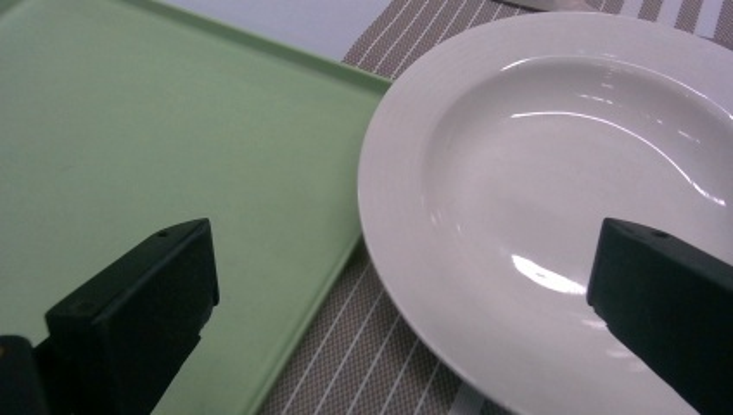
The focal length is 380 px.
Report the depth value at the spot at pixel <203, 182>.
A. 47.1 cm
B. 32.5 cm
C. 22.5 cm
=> C. 22.5 cm
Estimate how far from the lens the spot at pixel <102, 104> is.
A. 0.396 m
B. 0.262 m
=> B. 0.262 m
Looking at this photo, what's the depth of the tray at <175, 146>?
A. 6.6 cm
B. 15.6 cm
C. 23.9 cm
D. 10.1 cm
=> C. 23.9 cm
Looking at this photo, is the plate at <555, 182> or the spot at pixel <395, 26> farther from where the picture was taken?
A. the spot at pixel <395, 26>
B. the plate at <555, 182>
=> A. the spot at pixel <395, 26>
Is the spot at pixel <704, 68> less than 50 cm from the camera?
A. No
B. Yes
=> B. Yes
